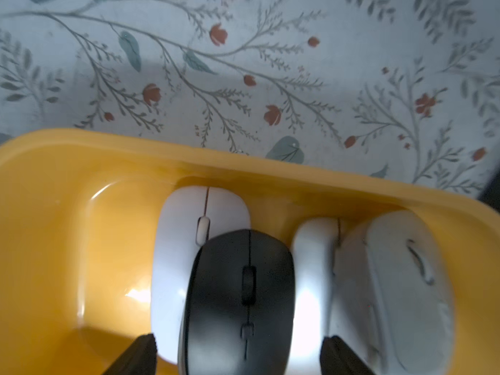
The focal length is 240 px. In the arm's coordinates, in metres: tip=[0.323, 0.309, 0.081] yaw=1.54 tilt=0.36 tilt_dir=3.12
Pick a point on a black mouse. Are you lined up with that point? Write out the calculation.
Black mouse: pixel (239, 316)
Where the gripper would land: (243, 321)
Offset right in the picture: about -0.002 m
Offset up in the picture: about 0.002 m
Picture right, in the arm's axes = (cos(yaw), sin(yaw)) = (cos(1.54), sin(1.54)) = (0.031, 1.000)
Picture up, in the arm's axes = (-sin(yaw), cos(yaw)) = (-1.000, 0.031)
Move = offset right * picture right + offset up * picture up = -0.002 * (0.031, 1.000) + 0.002 * (-1.000, 0.031) = (-0.002, -0.002) m
New position = tip + move = (0.323, 0.309) + (-0.002, -0.002) = (0.321, 0.307) m
Length of the move = sqrt((-0.002)^2 + (-0.002)^2) = 0.003 m
Lined up (within 0.02 m)? 0.003 < 0.02, so yes
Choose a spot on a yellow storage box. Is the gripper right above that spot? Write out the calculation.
Yellow storage box: pixel (17, 222)
Where the gripper would land: (243, 321)
Offset right in the picture: about -0.108 m
Offset up in the picture: about 0.042 m
Picture right, in the arm's axes = (cos(yaw), sin(yaw)) = (cos(1.54), sin(1.54)) = (0.031, 1.000)
Picture up, in the arm's axes = (-sin(yaw), cos(yaw)) = (-1.000, 0.031)
Move = offset right * picture right + offset up * picture up = -0.108 * (0.031, 1.000) + 0.042 * (-1.000, 0.031) = (-0.045, -0.107) m
New position = tip + move = (0.323, 0.309) + (-0.045, -0.107) = (0.278, 0.202) m
Length of the move = sqrt((-0.045)^2 + (-0.107)^2) = 0.116 m
Lined up (within 0.02 m)? 0.116 >= 0.02, so no
